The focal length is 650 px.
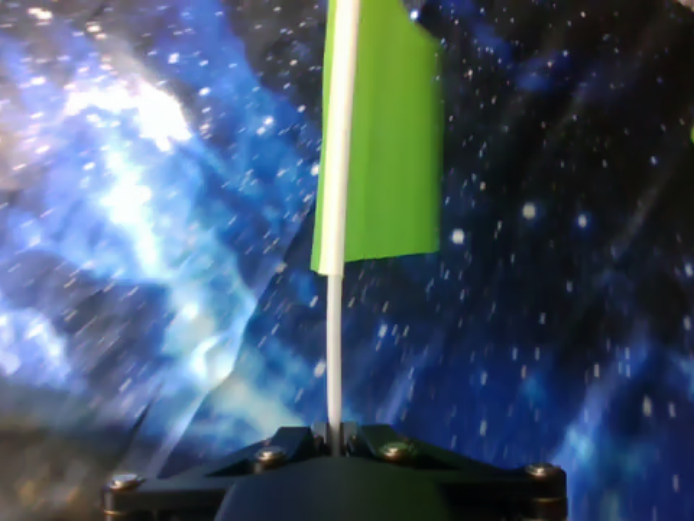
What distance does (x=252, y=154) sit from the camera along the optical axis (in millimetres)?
485

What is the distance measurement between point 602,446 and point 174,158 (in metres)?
0.381

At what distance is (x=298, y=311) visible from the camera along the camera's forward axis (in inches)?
19.39

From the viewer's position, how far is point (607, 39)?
454 mm

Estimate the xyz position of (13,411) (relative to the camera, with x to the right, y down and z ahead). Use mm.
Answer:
(-264, 120, 521)

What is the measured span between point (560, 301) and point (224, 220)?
25.4cm

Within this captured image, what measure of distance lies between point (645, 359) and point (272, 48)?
352 mm

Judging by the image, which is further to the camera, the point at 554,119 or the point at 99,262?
the point at 99,262

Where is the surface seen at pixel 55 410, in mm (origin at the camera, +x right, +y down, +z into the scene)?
(-229, 118, 518)

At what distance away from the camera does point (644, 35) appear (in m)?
0.452

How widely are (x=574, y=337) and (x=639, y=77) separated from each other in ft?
0.618

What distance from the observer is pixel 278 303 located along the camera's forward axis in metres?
0.494

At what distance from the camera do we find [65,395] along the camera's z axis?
20.31 inches

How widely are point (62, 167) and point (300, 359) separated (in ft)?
0.762

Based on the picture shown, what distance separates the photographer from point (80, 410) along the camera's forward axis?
20.31 inches

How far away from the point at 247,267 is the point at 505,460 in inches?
9.48

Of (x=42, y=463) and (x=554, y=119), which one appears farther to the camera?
(x=42, y=463)

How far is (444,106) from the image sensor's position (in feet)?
1.539

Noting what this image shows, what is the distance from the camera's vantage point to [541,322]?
18.81 inches

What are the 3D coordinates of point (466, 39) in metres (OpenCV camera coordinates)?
(0.085, -0.156, 0.463)
